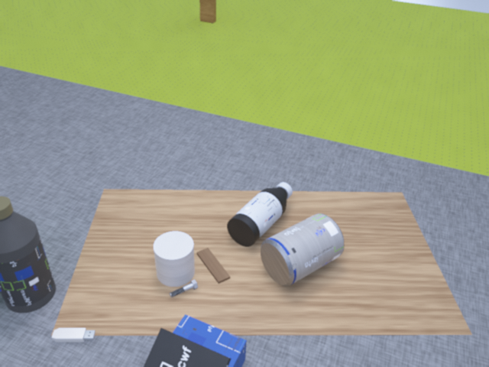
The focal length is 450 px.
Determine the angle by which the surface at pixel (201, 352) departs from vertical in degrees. 59°.
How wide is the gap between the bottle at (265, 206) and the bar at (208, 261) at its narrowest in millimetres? 42 millimetres.
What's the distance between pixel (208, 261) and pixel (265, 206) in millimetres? 128 millimetres.
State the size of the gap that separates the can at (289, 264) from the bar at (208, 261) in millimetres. 53 millimetres.
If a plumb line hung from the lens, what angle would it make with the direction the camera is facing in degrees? 53°.
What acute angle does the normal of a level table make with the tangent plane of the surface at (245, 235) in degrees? 0°.
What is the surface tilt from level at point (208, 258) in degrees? 1°.
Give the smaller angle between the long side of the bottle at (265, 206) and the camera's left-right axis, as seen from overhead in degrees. 55°.
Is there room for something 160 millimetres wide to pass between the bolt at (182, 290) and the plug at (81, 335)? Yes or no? No.
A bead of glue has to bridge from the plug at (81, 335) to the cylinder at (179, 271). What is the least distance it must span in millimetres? 114 millimetres.
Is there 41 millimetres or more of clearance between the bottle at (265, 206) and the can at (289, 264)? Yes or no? No.
